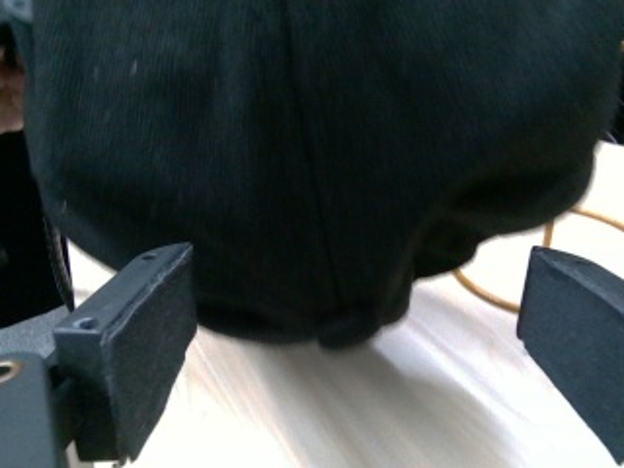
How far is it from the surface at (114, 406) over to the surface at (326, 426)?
About 0.207m apart.

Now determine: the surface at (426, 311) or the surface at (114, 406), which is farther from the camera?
The more distant is the surface at (426, 311).

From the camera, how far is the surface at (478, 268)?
I'd say 0.339m.

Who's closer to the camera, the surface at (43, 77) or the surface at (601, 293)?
Looks like the surface at (601, 293).

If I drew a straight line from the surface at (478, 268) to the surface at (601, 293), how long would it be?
It comes to 0.279m.

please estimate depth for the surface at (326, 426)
The surface at (326, 426) sits about 0.249m away.

